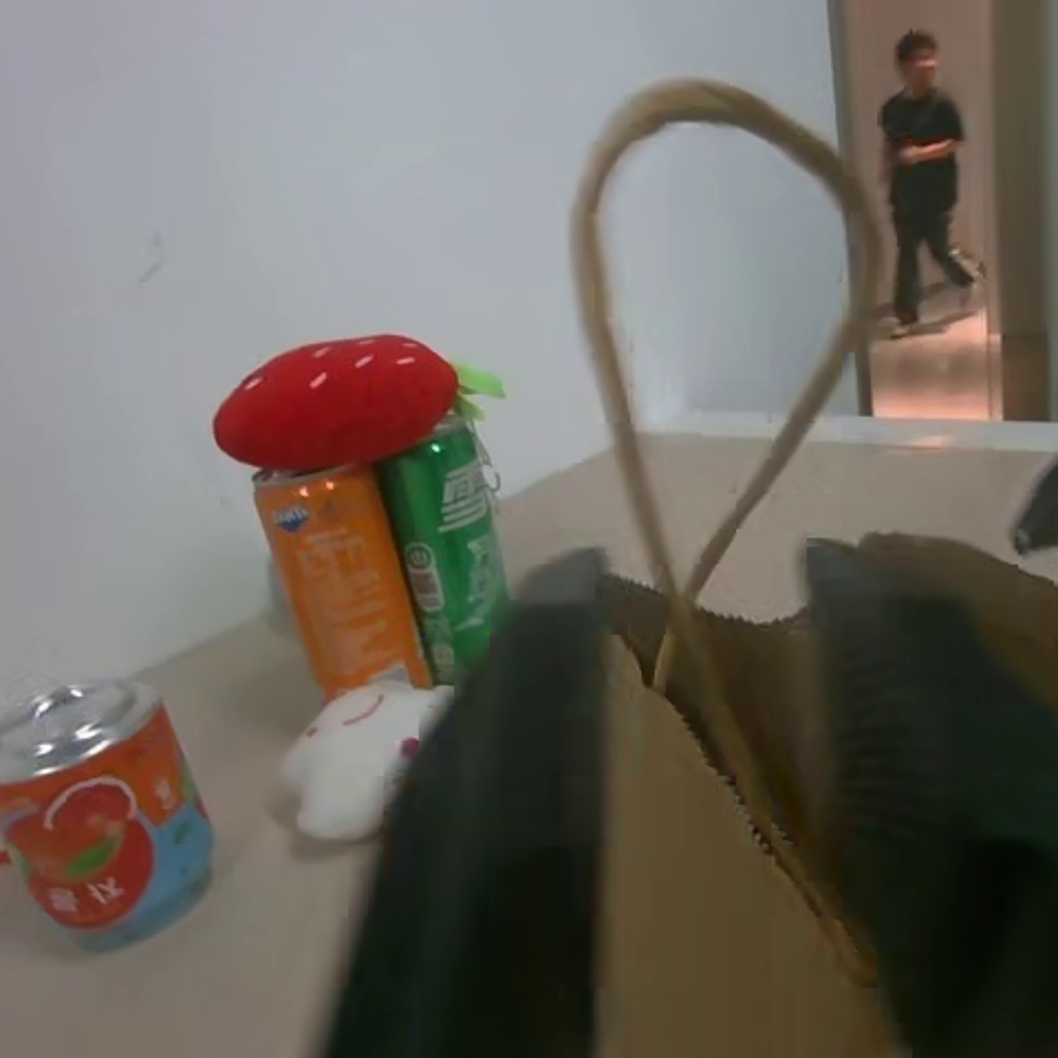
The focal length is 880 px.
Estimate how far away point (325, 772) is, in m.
0.36
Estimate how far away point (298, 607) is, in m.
0.41
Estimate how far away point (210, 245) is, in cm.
57.8
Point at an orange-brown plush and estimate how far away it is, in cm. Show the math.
Location: (353, 397)
Opposite edges: (215, 420), (457, 386)
Span in pixels = sqrt((457 - 215)^2 + (420 - 386)^2) = 244 px
True span ≈ 10.8 cm
Distance from the camera = focal length * true span / span in pixels = 880 * 10.8 / 244 = 39.0 cm
